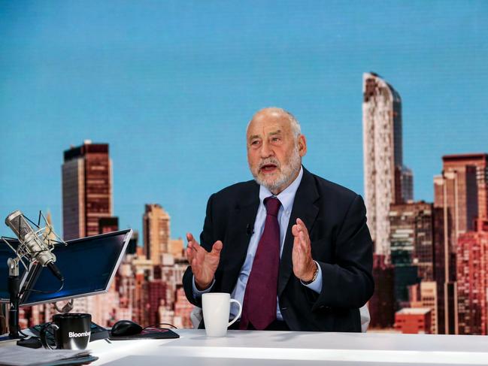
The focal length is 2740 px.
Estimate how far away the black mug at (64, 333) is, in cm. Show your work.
Edge pixels: (40, 331), (90, 331)
Actual size across the view ≈ 12.0 cm
Size in pixels = 90 − 40 = 50 px
Distance from the camera = focal length × actual size ÷ size in pixels = 2740 × 12.0 ÷ 50 = 657.6 cm
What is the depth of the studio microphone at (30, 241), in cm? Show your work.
Edge pixels: (6, 216), (62, 279)
Actual size across the view ≈ 20.5 cm
Size in pixels = √((62 − 6)² + (279 − 216)²) = 84 px
Distance from the camera = focal length × actual size ÷ size in pixels = 2740 × 20.5 ÷ 84 = 668.7 cm
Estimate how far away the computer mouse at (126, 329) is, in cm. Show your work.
Edge pixels: (110, 329), (142, 328)
Actual size across the view ≈ 7.9 cm
Size in pixels = √((142 − 110)² + (329 − 328)²) = 32 px
Distance from the camera = focal length × actual size ÷ size in pixels = 2740 × 7.9 ÷ 32 = 676.4 cm
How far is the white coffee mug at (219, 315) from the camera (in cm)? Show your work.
Edge pixels: (221, 292), (221, 336)
Actual size across the view ≈ 10.8 cm
Size in pixels = 336 − 292 = 44 px
Distance from the camera = focal length × actual size ÷ size in pixels = 2740 × 10.8 ÷ 44 = 672.5 cm
